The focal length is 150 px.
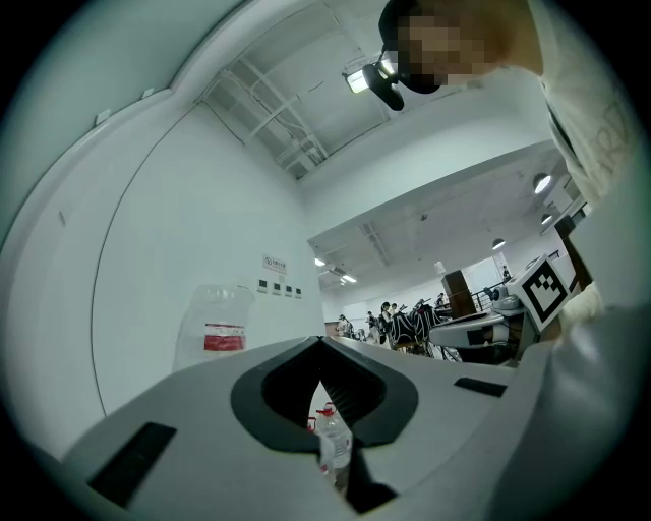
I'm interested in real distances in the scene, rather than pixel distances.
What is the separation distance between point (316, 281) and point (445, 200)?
12.206 feet

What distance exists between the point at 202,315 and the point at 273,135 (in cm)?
237.0

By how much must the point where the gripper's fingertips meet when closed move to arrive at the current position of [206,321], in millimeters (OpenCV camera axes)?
(-458, 179, 370)

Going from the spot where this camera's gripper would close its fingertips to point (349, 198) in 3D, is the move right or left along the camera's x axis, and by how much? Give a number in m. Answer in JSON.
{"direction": "right", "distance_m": 0.297}

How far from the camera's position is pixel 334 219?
1.817 m

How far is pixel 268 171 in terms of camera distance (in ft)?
5.451

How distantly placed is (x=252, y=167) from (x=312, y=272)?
135.4 cm

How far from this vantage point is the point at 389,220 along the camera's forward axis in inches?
142.52

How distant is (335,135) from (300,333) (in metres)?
2.772

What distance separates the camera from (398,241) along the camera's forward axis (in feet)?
15.033

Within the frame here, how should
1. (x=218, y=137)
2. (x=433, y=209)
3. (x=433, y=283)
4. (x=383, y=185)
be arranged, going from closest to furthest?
(x=218, y=137) < (x=383, y=185) < (x=433, y=209) < (x=433, y=283)

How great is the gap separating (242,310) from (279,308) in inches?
21.51

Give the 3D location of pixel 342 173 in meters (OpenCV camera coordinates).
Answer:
(0.251, -1.238, 2.002)

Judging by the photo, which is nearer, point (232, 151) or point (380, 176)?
point (232, 151)

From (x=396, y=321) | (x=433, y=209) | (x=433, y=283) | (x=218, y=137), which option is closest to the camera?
(x=218, y=137)

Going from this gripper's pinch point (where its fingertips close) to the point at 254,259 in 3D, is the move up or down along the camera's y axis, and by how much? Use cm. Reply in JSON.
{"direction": "up", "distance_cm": 5.6}

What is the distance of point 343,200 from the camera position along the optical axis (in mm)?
1839

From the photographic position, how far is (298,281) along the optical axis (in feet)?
4.880

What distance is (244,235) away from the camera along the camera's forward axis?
1074 mm

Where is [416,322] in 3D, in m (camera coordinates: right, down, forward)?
(1.162, 0.782, 1.693)

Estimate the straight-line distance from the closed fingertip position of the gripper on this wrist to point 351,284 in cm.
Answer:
651.9

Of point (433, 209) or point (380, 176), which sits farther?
point (433, 209)

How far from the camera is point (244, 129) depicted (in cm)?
146.2

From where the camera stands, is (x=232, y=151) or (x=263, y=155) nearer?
(x=232, y=151)

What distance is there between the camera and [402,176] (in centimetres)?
149.2

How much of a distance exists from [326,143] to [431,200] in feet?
8.915

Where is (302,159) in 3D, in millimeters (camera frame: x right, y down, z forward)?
(-329, -1516, 2039)
